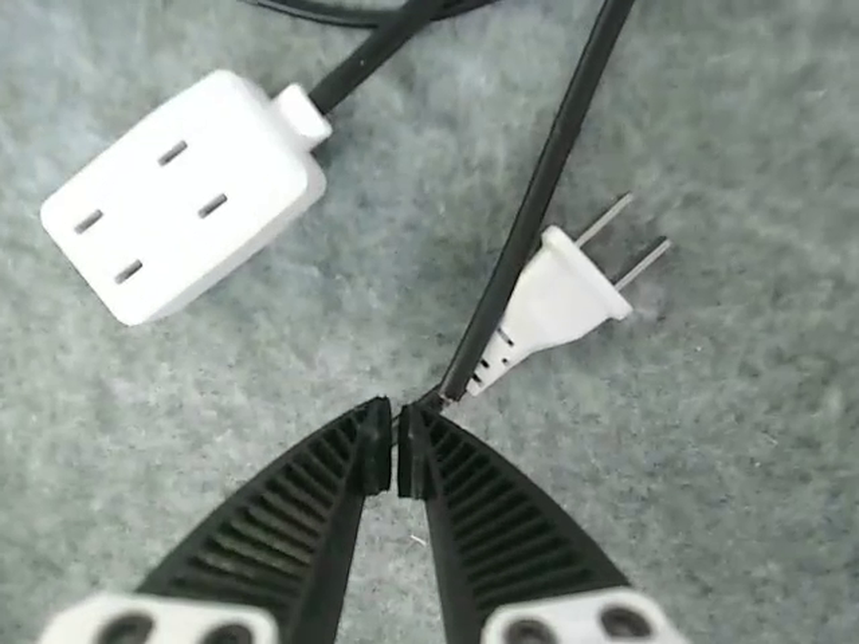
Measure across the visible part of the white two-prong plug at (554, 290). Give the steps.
Physical size ≈ 2.0 cm
Edges: (536, 254), (579, 338)
Size in the image = √((579 - 536)² + (338 - 254)²) = 94 px
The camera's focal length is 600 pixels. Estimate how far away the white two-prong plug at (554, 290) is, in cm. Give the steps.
Distance = focal length · physical size / size in the image = 600 · 2.0 / 94 = 12.8 cm
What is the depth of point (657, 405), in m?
0.142
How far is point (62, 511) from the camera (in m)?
0.156
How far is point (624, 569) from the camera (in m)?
0.152
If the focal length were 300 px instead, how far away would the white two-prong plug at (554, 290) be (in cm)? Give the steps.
Distance = focal length · physical size / size in the image = 300 · 2.0 / 94 = 6.4 cm
